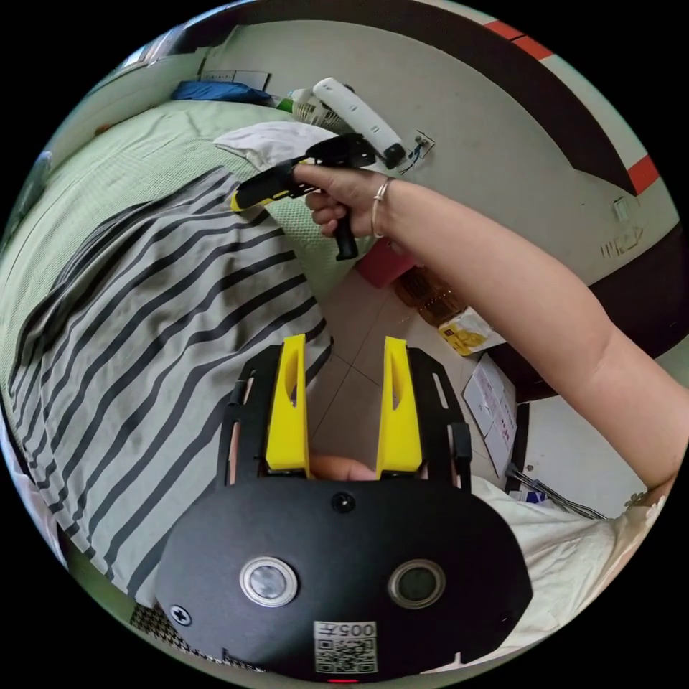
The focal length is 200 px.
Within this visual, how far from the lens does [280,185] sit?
18.5 centimetres

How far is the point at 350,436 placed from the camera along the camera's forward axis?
2.617ft

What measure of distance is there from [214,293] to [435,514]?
0.893 feet

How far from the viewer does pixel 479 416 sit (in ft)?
4.115

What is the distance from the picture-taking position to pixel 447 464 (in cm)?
6.1

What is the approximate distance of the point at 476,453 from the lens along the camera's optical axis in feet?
3.753

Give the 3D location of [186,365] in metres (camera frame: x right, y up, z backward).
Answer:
(-0.175, -0.017, -0.178)

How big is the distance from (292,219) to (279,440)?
377mm

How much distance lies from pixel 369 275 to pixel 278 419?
110.6 centimetres

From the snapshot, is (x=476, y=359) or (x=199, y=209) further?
(x=476, y=359)

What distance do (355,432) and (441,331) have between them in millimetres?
886

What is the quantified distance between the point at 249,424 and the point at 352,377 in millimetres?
823

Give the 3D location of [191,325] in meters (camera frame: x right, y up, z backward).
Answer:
(-0.176, 0.028, -0.188)

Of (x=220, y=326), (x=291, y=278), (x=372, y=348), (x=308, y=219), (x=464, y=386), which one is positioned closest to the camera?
(x=220, y=326)

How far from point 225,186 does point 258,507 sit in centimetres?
46.1

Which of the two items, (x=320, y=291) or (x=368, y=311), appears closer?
(x=320, y=291)

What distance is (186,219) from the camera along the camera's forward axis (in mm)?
214

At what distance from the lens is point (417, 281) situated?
3.469 feet

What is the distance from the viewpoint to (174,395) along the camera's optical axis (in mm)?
166

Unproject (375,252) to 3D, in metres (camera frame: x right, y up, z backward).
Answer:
(0.137, 0.476, -0.908)

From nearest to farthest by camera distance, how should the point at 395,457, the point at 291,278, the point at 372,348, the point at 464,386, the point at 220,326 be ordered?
the point at 395,457 < the point at 220,326 < the point at 291,278 < the point at 372,348 < the point at 464,386

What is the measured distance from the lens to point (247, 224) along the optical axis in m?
0.254
